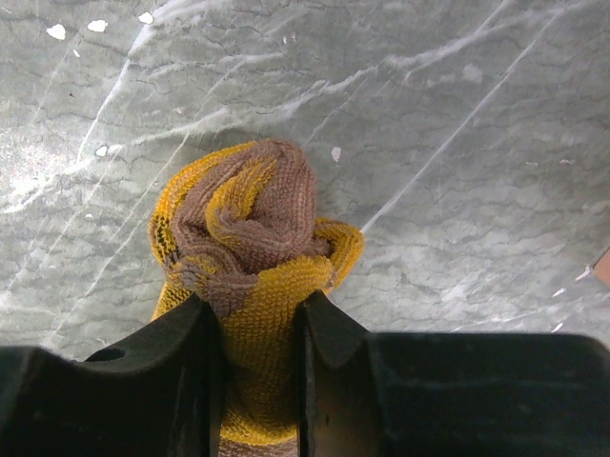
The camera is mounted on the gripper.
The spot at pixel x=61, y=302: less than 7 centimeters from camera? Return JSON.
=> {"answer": false}
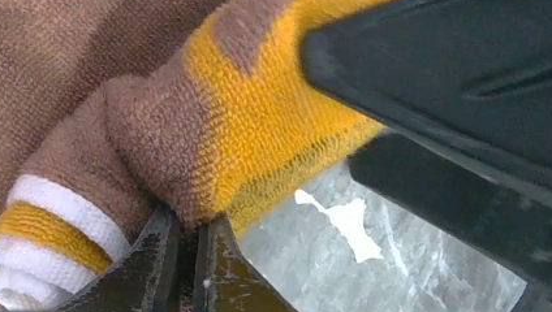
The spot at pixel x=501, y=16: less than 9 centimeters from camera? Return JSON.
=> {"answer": false}
